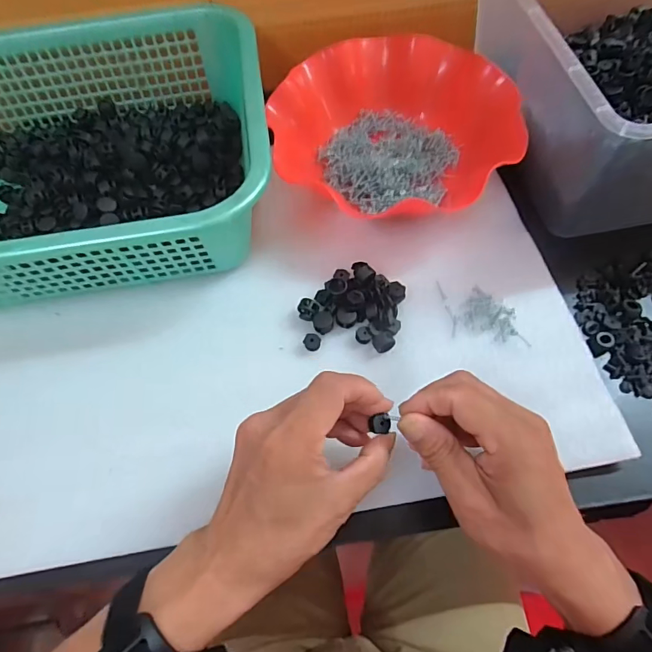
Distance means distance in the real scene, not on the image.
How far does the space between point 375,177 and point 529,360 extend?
21.7 centimetres

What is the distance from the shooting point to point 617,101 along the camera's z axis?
41.6 centimetres

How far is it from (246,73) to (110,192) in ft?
0.546

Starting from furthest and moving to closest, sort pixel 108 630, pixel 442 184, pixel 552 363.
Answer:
pixel 442 184 → pixel 552 363 → pixel 108 630

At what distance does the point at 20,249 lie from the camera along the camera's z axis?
0.315m

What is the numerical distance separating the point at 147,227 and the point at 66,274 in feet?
0.345

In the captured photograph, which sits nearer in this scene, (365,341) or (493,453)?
(493,453)

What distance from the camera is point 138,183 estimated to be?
44.7 cm

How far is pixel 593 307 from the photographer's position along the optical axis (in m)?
0.383

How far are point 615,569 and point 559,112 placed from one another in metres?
0.326

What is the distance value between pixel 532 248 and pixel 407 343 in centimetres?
14.8

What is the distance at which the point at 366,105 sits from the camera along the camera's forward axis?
1.565 ft

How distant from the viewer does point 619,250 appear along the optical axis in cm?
40.8

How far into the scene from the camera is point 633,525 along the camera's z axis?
3.330ft

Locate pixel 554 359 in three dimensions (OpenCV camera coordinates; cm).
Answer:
(17.7, 2.6, 35.0)

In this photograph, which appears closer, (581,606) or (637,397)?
(581,606)

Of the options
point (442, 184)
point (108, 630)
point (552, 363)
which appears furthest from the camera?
point (442, 184)

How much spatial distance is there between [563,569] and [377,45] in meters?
0.472

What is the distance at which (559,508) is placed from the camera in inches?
9.83

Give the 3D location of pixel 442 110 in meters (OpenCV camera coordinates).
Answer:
(0.119, -0.220, 0.461)

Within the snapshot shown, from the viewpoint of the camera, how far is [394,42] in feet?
1.495

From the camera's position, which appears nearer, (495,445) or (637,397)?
(495,445)

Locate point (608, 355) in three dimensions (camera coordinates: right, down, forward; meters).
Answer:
(0.230, 0.024, 0.368)
